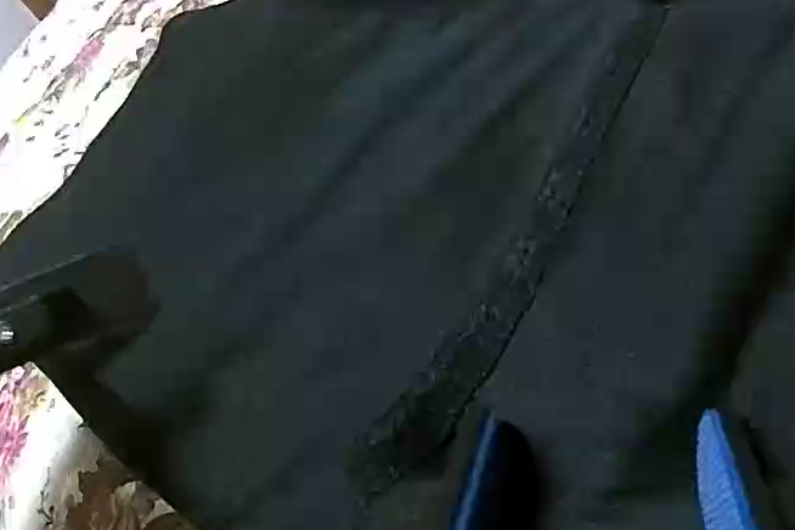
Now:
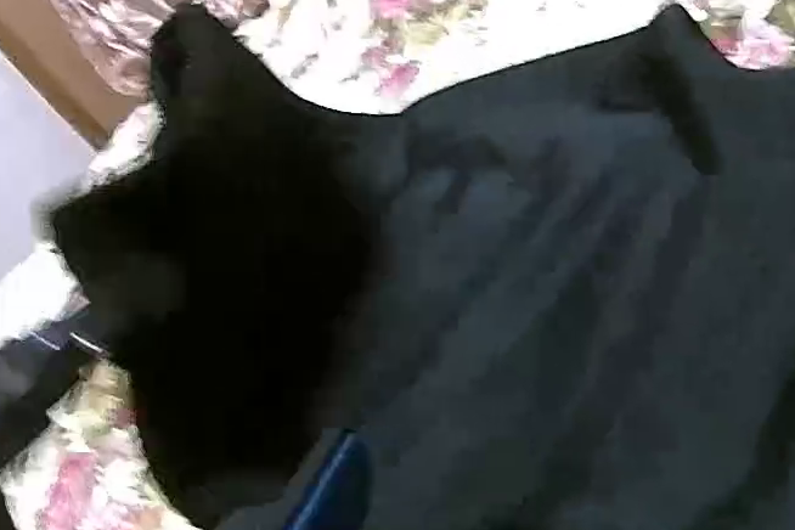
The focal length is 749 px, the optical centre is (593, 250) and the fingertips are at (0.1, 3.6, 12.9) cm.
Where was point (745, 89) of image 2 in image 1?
out of view
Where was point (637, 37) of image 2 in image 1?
out of view
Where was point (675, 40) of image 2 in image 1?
out of view
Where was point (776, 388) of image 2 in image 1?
[728, 268]
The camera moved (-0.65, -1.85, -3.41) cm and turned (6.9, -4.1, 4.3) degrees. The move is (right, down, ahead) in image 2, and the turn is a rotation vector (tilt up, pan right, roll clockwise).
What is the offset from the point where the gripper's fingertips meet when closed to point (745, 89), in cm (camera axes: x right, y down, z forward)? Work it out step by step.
In image 1: out of view, so can't triangulate
Estimated depth: about 22.8 cm
Right of the camera: about 4.8 cm
Down from the camera: about -5.1 cm
From the fingertips = (right, down, depth) - fingertips = (4.8, -5.1, 22.8) - (0.1, 3.6, 12.9) = (4.7, -8.7, 9.9) cm
Between the fingers? no
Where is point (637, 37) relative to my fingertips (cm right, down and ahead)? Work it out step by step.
In image 1: out of view, so can't triangulate
Estimated depth: about 26.6 cm
Right of the camera: about 1.6 cm
Down from the camera: about -7.8 cm
From the fingertips = (right, down, depth) - fingertips = (1.6, -7.8, 26.6) - (0.1, 3.6, 12.9) = (1.5, -11.4, 13.7) cm
Between the fingers? no
